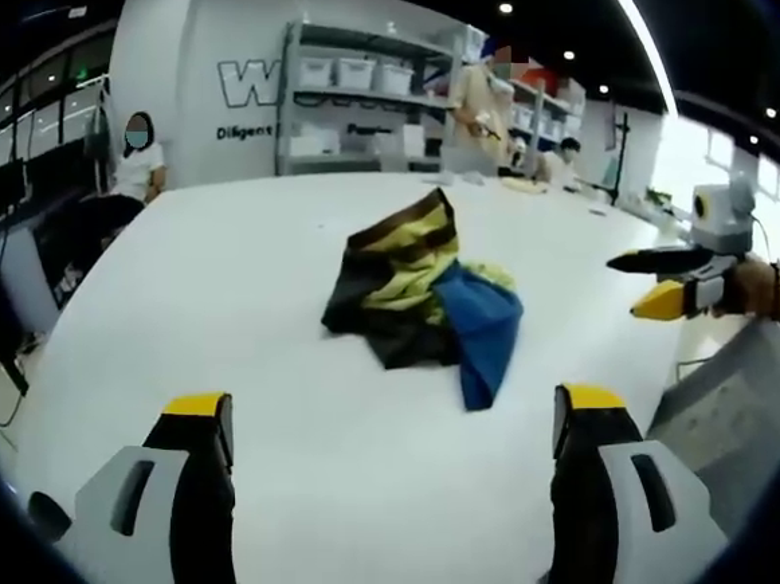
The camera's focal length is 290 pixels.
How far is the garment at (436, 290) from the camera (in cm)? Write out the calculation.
Physical size ≈ 19.5 cm
Opposite edges: (346, 246), (516, 330)
Size in pixels = √((516 − 346)² + (330 − 246)²) = 190 px
Depth = focal length × physical size ÷ size in pixels = 290 × 19.5 ÷ 190 = 29.8 cm
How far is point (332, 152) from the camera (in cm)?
228.6
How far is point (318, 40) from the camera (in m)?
1.907
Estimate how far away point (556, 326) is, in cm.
31.5
